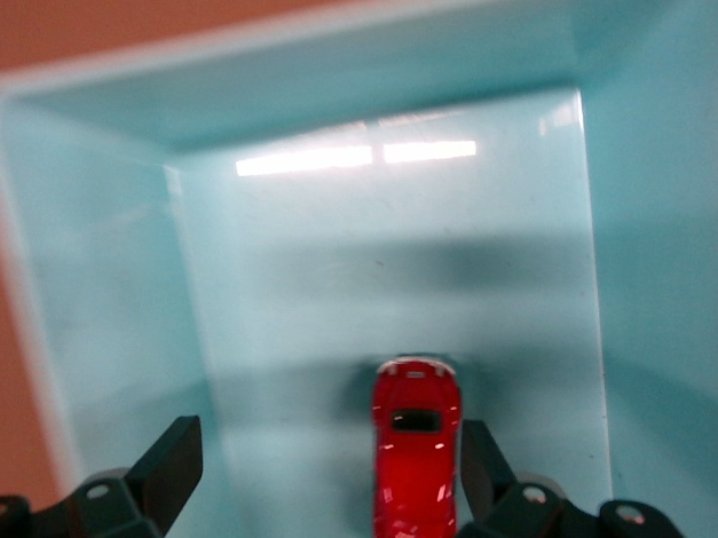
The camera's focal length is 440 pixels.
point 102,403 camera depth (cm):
18.3
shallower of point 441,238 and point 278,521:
point 441,238
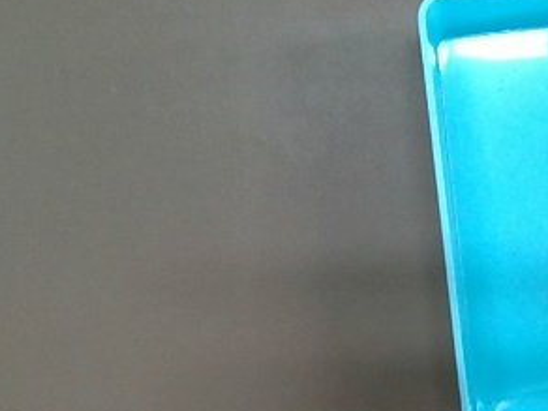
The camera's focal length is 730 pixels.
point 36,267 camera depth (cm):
58.9
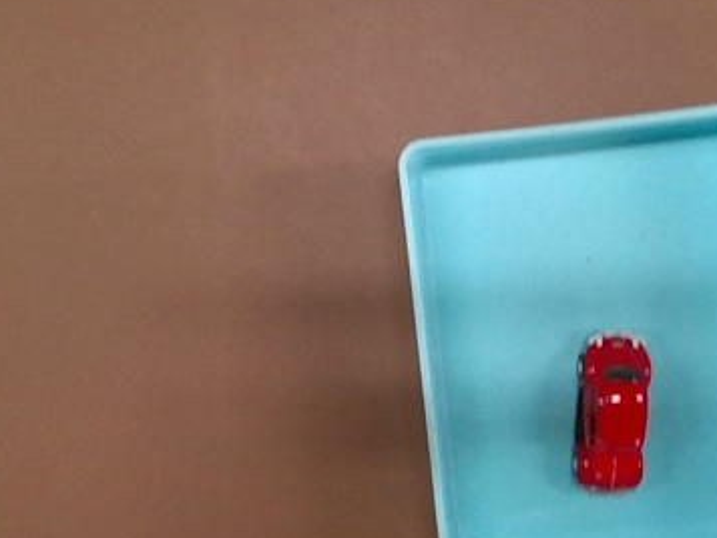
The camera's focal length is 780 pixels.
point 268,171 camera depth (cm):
54.5
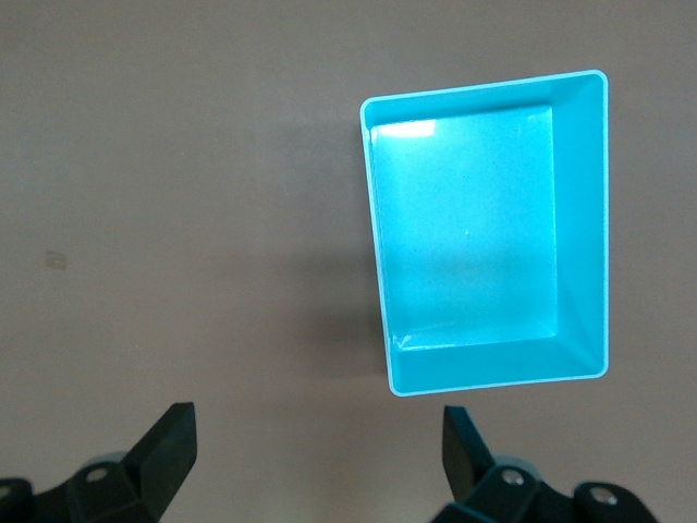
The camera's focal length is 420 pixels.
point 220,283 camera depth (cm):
55.3
